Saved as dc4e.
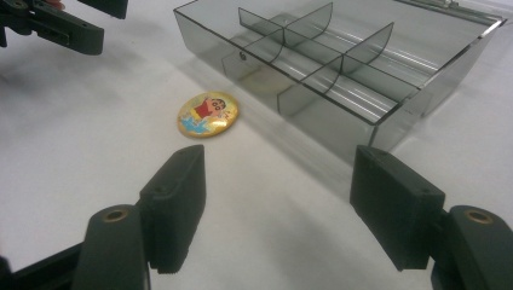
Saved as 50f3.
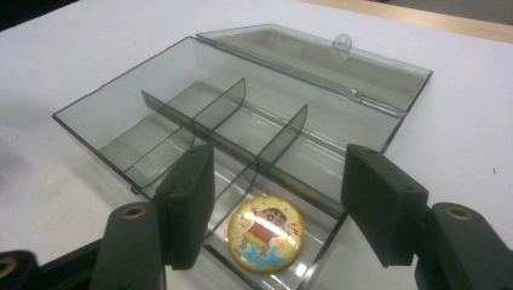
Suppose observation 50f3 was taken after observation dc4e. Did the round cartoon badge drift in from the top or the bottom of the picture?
the top
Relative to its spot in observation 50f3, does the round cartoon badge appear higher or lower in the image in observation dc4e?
higher
